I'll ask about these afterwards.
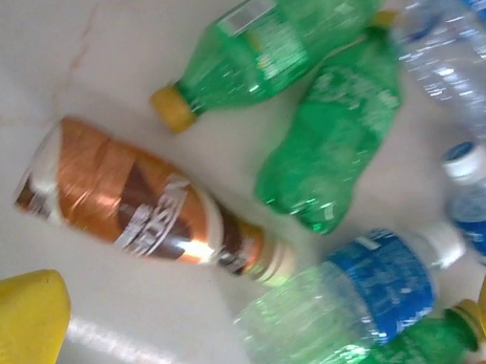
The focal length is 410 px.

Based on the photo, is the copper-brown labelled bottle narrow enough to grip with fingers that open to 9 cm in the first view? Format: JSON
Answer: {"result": true}
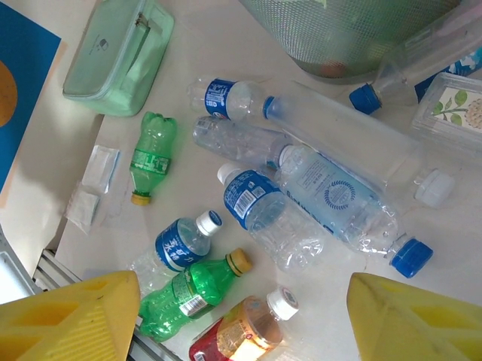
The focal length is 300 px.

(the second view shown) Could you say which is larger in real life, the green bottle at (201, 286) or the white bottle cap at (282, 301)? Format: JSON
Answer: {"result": "green bottle"}
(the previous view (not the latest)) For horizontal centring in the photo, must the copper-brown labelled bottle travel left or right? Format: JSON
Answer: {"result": "right"}
